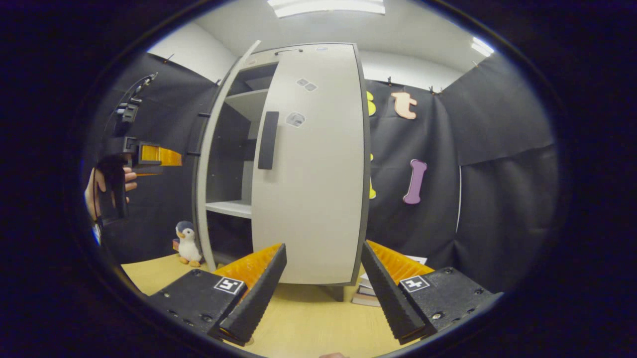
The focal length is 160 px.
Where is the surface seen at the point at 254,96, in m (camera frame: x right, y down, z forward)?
(-0.233, -0.353, 0.461)

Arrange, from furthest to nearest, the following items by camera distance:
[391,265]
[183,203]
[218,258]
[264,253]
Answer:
[183,203]
[218,258]
[264,253]
[391,265]

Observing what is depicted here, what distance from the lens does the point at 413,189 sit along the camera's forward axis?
2.714 ft

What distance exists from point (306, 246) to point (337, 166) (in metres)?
0.200

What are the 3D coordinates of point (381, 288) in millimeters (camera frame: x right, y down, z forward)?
(43, 83, 81)

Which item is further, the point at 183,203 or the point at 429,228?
the point at 429,228

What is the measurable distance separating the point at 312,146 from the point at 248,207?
15.25 inches

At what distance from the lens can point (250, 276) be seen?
84 mm

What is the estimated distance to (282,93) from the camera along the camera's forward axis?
327mm

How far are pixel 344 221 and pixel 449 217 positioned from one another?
91.5 cm

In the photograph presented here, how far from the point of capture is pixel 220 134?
0.497m

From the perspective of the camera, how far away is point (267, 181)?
31.6cm

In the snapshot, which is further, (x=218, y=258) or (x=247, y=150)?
(x=247, y=150)

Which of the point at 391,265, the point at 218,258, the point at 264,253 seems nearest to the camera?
the point at 391,265

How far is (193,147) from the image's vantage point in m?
0.597

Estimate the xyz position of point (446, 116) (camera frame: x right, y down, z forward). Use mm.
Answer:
(923, -546, 777)

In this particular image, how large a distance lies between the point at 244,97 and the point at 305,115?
1.089ft

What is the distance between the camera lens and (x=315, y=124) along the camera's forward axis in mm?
323

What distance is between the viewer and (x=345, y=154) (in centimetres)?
31.9

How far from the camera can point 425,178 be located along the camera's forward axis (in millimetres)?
814

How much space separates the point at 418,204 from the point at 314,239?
0.796m

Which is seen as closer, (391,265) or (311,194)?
(391,265)

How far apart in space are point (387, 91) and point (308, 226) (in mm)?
1150
